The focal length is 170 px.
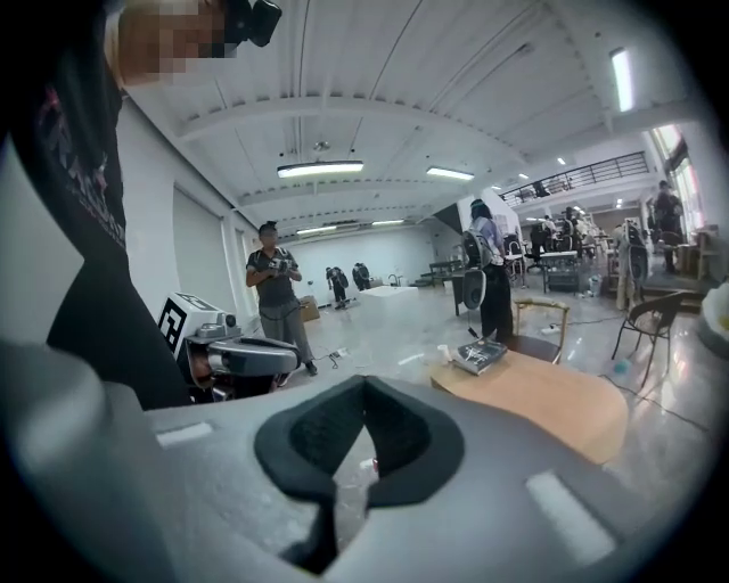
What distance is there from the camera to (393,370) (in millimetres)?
1709

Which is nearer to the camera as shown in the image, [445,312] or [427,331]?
[427,331]

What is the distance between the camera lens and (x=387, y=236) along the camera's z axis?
4908mm

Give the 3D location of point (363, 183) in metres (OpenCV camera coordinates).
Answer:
(-0.036, -2.244, 3.304)

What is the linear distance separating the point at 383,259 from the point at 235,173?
397.5cm

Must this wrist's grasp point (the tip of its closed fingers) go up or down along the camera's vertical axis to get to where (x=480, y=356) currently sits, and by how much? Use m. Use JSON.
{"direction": "down", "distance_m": 0.294}

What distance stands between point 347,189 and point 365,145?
1.171 m

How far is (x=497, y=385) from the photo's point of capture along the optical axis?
2.039ft

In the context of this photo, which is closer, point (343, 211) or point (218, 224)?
point (218, 224)

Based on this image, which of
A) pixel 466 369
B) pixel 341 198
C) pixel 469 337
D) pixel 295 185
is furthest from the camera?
pixel 341 198

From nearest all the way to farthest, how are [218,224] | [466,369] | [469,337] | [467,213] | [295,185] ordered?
[466,369] → [469,337] → [218,224] → [295,185] → [467,213]

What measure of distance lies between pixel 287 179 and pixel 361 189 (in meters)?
1.499

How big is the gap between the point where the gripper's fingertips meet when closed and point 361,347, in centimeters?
244.1

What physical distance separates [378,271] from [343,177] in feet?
8.780

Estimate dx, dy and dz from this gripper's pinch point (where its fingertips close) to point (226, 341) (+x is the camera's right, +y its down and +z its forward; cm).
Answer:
(-17.0, 1.2, 7.2)

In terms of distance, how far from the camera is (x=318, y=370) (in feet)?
6.367

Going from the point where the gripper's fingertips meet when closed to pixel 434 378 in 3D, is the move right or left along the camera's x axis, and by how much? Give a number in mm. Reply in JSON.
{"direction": "right", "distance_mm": 374}

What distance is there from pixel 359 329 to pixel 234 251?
272.2 centimetres

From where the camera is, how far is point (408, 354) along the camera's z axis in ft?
6.446

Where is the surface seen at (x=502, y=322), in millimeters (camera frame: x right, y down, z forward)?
(1526, 367, 1600)

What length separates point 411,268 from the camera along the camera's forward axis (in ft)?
16.566

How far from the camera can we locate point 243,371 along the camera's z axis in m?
0.154

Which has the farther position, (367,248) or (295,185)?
(367,248)

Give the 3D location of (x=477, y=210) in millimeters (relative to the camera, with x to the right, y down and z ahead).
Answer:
(1240, -884, 1607)

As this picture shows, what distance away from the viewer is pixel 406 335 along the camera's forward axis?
253.0 centimetres

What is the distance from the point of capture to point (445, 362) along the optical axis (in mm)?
910

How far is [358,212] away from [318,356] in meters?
3.965
